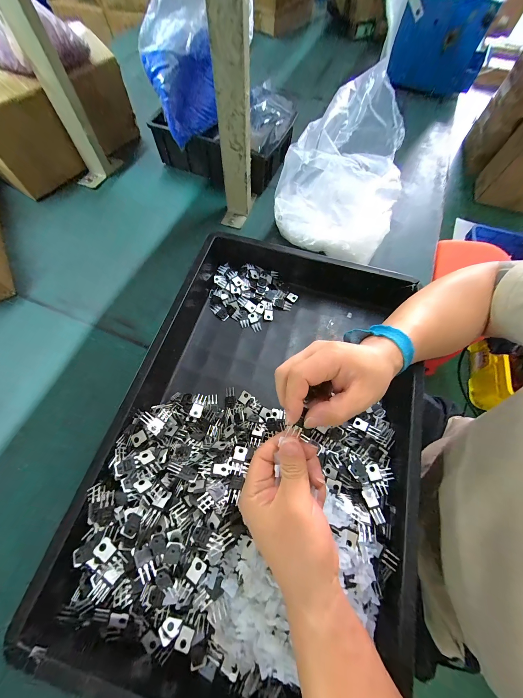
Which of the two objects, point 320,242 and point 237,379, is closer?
point 237,379

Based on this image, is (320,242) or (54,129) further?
(54,129)

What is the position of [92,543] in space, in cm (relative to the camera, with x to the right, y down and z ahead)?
(-18.3, 21.0, 26.6)

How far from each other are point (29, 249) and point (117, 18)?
1.511 metres

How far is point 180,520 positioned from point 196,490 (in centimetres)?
3.4

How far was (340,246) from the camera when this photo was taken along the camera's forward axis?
45.6 centimetres

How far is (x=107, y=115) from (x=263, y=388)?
721 mm

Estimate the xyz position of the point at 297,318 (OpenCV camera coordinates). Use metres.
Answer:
(0.065, -0.056, 0.441)

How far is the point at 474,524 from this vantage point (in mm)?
247

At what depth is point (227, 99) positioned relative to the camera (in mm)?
382

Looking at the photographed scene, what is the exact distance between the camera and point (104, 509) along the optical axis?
0.262 m

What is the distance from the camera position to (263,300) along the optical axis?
17.49 inches

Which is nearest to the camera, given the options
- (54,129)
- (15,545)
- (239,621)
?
(239,621)

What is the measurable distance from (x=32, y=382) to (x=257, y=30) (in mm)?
1445

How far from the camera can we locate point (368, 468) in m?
0.312

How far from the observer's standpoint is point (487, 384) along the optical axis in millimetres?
1088

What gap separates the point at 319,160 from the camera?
319mm

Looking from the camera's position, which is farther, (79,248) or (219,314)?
(79,248)

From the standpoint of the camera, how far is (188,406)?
0.363m

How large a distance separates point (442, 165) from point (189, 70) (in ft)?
2.072

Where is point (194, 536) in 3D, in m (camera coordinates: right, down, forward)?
(-0.070, 0.194, 0.254)

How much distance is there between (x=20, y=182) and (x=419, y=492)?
3.109ft

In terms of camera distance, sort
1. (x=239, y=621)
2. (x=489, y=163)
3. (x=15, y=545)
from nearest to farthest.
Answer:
1. (x=239, y=621)
2. (x=15, y=545)
3. (x=489, y=163)
